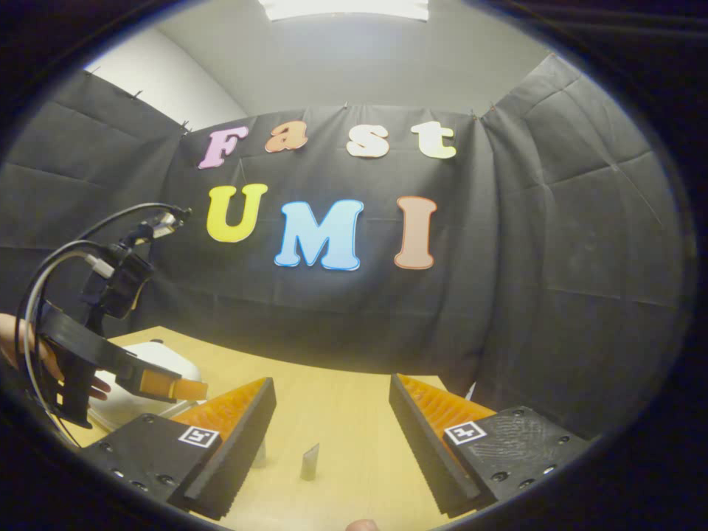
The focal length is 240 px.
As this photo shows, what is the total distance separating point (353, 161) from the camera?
92.0 cm

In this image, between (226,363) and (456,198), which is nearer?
(226,363)

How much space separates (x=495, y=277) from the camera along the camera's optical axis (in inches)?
30.80

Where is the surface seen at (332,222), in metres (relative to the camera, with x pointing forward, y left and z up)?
(0.894, 0.079, 0.188)

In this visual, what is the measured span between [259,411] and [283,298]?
81.4cm

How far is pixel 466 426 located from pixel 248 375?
66.3 cm

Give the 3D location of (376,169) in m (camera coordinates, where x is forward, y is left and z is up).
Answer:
(0.900, -0.099, 0.444)

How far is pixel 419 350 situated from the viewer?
80.6cm

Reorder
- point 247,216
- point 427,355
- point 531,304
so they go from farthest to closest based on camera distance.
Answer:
point 247,216
point 427,355
point 531,304

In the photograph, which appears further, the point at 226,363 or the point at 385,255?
the point at 385,255

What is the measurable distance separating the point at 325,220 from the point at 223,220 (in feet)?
1.622

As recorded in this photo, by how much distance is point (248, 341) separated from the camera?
0.874 meters

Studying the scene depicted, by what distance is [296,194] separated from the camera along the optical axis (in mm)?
934

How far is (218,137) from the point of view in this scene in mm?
1067

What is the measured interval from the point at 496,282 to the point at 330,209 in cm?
71.7

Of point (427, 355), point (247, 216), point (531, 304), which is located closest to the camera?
point (531, 304)

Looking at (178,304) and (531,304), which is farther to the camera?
(178,304)

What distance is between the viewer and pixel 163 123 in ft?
2.890

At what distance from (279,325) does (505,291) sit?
2.850 feet

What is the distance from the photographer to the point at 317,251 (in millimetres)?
887

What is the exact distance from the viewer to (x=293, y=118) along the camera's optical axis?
101.2 centimetres

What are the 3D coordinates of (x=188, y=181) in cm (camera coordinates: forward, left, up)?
(103.5, 93.3, 56.1)

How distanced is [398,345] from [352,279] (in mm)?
326
